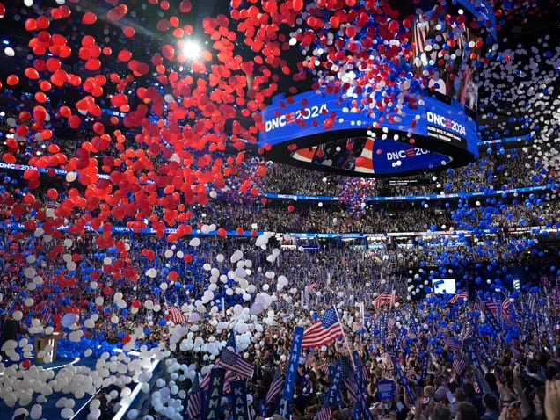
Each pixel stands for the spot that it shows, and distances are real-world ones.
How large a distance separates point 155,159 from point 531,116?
1963 centimetres

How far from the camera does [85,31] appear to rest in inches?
528

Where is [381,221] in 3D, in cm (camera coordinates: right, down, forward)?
(727, 85, 3690)

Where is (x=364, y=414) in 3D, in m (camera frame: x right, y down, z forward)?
(0.92, 2.22, 5.63)

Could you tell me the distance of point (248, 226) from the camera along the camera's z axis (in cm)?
3190

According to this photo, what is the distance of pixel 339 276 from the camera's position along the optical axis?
3009 cm

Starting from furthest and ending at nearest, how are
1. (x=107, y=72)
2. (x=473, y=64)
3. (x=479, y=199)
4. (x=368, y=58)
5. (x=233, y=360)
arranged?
(x=479, y=199), (x=107, y=72), (x=473, y=64), (x=368, y=58), (x=233, y=360)

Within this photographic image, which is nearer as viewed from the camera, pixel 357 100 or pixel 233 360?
pixel 233 360

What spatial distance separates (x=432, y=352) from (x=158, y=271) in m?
13.1

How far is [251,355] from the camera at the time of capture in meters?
11.5

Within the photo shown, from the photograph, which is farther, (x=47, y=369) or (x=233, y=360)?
(x=47, y=369)

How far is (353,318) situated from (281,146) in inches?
416

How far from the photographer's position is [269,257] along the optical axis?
365 inches

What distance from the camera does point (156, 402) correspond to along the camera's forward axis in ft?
24.3

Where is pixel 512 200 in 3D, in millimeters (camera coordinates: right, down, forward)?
(16038, -634, 35426)

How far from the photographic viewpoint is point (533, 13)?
12774 mm

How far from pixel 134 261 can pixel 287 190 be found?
1438 cm

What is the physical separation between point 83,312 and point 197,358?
27.8ft

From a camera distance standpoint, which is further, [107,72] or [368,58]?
[107,72]

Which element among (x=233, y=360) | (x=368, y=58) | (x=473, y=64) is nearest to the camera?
(x=233, y=360)

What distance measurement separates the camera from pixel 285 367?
10094 mm

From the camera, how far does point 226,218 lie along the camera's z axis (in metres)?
31.0

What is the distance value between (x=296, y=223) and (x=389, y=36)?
27.0m
